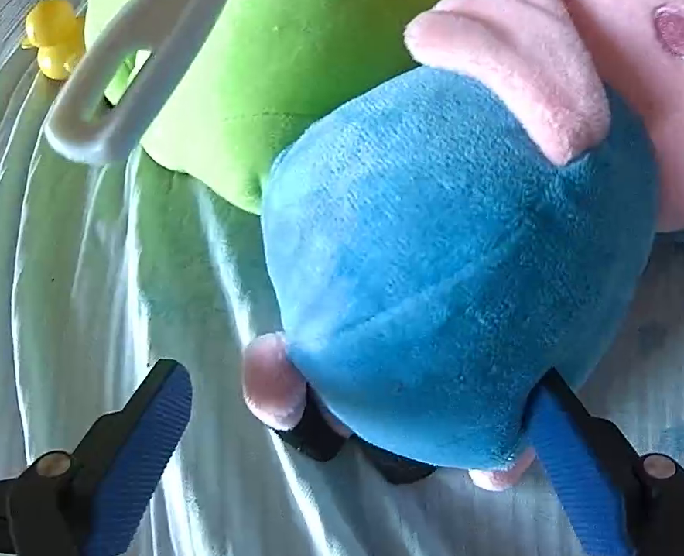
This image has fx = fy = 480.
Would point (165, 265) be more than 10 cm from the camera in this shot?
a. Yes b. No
a
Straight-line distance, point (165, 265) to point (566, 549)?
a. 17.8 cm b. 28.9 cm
a
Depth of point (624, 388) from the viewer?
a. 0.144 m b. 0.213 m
a
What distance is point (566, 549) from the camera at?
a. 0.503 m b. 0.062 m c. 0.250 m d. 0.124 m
d
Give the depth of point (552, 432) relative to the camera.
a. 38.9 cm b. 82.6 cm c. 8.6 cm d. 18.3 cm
c
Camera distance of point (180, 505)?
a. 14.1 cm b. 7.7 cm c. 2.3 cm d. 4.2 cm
a
